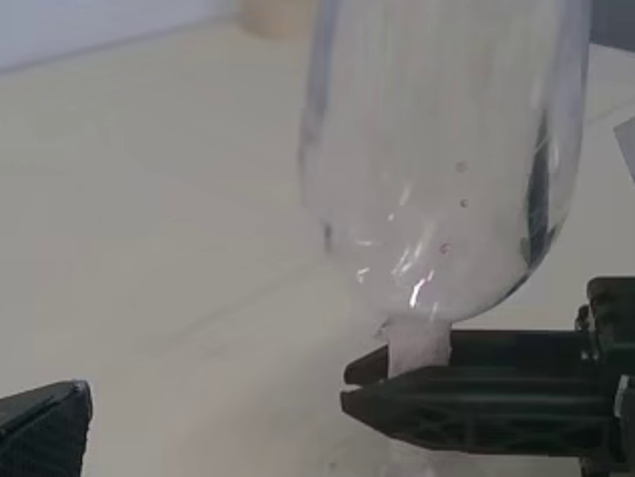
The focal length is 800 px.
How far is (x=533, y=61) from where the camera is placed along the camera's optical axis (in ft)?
0.58

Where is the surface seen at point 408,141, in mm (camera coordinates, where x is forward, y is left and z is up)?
(185, -21, 21)

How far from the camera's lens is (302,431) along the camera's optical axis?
0.988 feet

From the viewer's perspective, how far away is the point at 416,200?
0.19 meters

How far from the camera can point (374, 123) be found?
7.33 inches

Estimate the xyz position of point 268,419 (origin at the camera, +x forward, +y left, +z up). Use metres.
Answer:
(0.307, 0.020, -0.072)

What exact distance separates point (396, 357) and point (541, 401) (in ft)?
0.14

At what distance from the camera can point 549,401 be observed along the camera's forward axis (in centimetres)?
20.5

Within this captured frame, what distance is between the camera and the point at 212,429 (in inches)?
11.84

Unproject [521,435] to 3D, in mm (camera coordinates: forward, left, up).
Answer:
(208, -54, -53)

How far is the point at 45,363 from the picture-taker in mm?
335

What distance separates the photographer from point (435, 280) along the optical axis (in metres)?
0.20

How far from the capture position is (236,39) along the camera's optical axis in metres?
0.76

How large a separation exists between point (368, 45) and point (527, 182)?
48 millimetres
